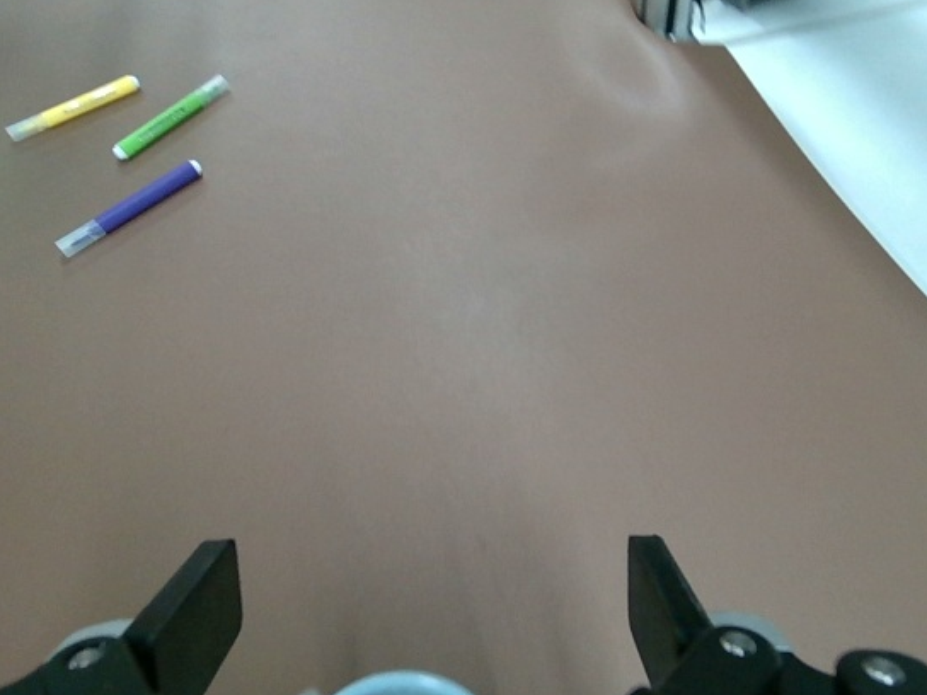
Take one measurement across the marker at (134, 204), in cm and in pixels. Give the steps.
Physical size ≈ 13.0 cm
Edge pixels: (61, 250), (199, 165)
Apparent size = sqrt((199 - 61)^2 + (250 - 165)^2) = 162 px
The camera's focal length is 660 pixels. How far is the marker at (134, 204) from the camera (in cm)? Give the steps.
Depth = focal length * physical size / apparent size = 660 * 13.0 / 162 = 53.0 cm
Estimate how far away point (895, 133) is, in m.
0.523
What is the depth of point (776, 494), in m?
0.352
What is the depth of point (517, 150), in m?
0.556
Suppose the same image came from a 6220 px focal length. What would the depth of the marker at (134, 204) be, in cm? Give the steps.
Depth = focal length * physical size / apparent size = 6220 * 13.0 / 162 = 499.1 cm
